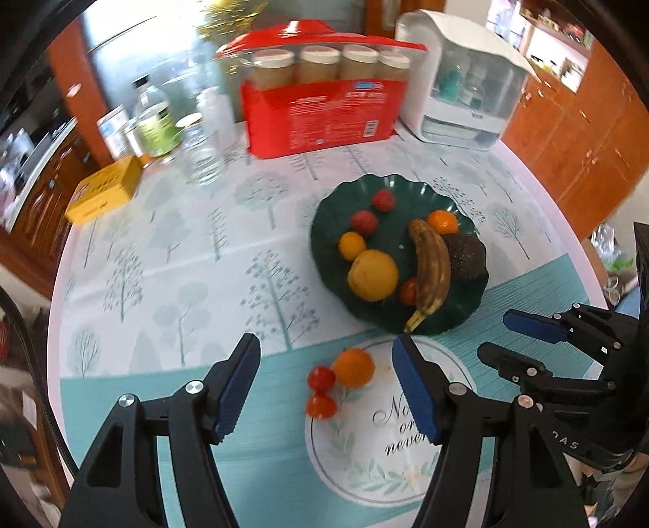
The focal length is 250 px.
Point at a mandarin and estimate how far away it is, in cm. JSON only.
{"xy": [354, 368], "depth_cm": 22.2}
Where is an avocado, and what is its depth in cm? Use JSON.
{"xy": [467, 254], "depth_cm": 25.7}
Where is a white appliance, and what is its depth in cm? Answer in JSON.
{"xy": [458, 81], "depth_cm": 35.5}
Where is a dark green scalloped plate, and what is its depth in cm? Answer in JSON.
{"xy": [446, 325], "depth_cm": 25.1}
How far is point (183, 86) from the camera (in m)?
0.333
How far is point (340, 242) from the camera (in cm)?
29.2
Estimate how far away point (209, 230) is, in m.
0.325
